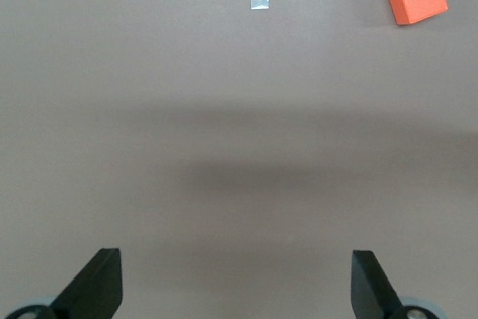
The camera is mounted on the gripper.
Operator: how far is the hand from the red block at (x=417, y=0) at the finger tips
Robot: 41.8 centimeters
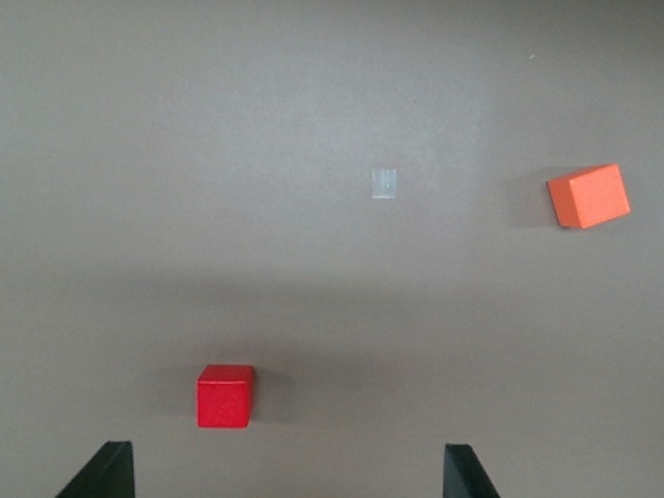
Operator: how far is the hand from the red block at (x=225, y=387) at the finger tips
Robot: 35.2 centimeters
